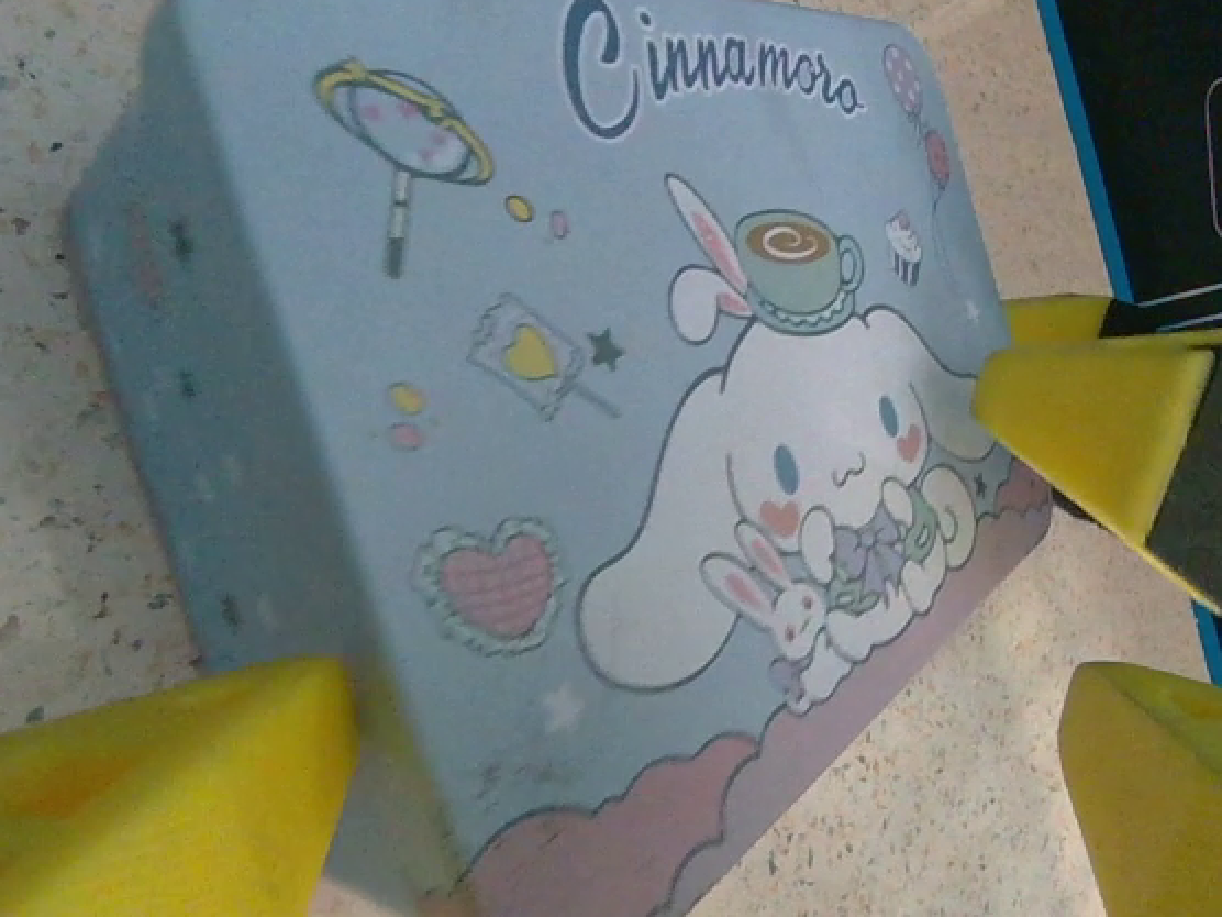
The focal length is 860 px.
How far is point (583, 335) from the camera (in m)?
0.113
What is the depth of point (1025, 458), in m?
0.163
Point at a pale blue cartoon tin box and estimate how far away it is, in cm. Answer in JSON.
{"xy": [546, 311], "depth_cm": 10.9}
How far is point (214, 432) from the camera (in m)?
0.109
